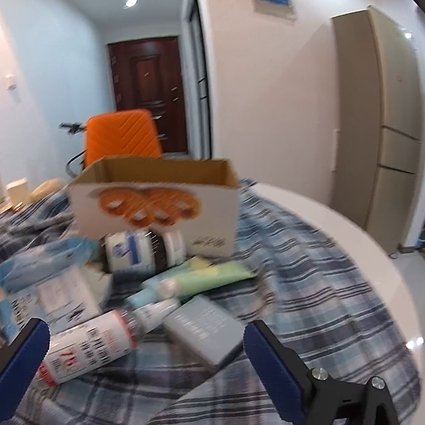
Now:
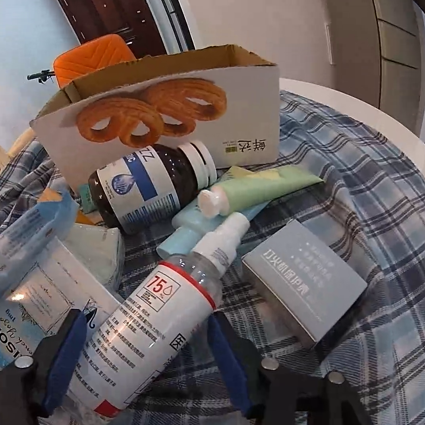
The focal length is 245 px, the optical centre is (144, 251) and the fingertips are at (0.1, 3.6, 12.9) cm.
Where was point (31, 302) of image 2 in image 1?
[46, 295]
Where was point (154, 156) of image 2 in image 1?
[144, 237]
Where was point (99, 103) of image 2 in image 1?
[117, 189]
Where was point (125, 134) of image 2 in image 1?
[129, 214]
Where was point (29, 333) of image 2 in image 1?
[35, 312]
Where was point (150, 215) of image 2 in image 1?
[132, 275]
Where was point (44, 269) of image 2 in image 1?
[61, 281]
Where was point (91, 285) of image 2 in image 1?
[87, 297]
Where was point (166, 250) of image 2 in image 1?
[130, 301]
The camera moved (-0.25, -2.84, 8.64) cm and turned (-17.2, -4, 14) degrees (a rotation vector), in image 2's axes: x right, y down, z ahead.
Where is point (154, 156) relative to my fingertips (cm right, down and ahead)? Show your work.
In image 1: (144, 237)
Lens distortion: small
With the camera's turn undone = (144, 237) rotated by (17.2, 4, -14) degrees = (149, 158)
Disparity in x = 149 - 154 = -5 px, too small to triangulate
Depth ≈ 15.5 cm
Right of the camera ≈ 0.7 cm
Down from the camera ≈ -6.4 cm
From the fingertips = (right, down, depth) - fingertips = (0.7, -6.4, 15.5) - (0.1, 3.6, 12.9) = (0.6, -10.0, 2.6) cm
If I closed now, would that point be between the fingertips? no
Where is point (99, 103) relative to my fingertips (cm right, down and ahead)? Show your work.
In image 1: (117, 189)
Lens distortion: too large to triangulate
Depth ≈ 16.1 cm
Right of the camera ≈ -3.4 cm
Down from the camera ≈ -11.4 cm
From the fingertips = (right, down, depth) - fingertips = (-3.4, -11.4, 16.1) - (0.1, 3.6, 12.9) = (-3.5, -15.0, 3.2) cm
If I closed now, would that point be between the fingertips? no
